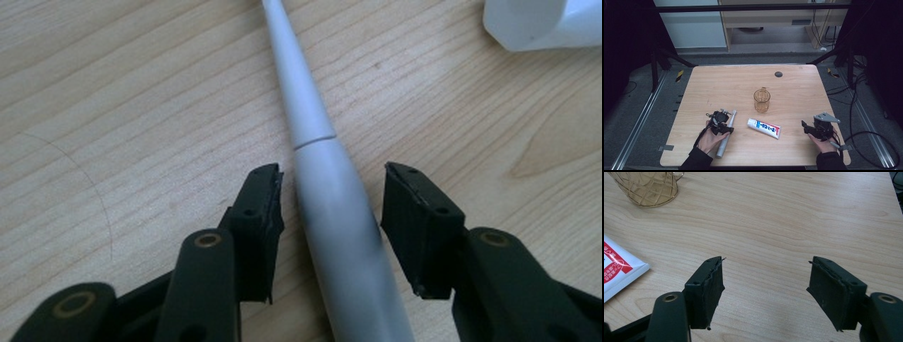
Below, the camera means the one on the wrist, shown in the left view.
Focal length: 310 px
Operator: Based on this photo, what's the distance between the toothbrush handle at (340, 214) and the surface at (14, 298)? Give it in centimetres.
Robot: Approximately 11.8 centimeters
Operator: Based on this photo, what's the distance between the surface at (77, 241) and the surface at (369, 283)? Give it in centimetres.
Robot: Approximately 10.3 centimeters
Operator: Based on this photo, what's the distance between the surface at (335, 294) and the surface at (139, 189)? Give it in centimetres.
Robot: Approximately 7.9 centimeters
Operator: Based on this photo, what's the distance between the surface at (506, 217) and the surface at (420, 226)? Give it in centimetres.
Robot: Approximately 7.0 centimeters
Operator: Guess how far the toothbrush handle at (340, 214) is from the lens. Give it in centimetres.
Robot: Approximately 9.5 centimeters
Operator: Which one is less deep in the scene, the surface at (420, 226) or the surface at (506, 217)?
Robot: The surface at (420, 226)
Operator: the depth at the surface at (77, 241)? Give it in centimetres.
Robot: Approximately 11.0 centimeters
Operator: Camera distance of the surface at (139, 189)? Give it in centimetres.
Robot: Approximately 11.3 centimeters
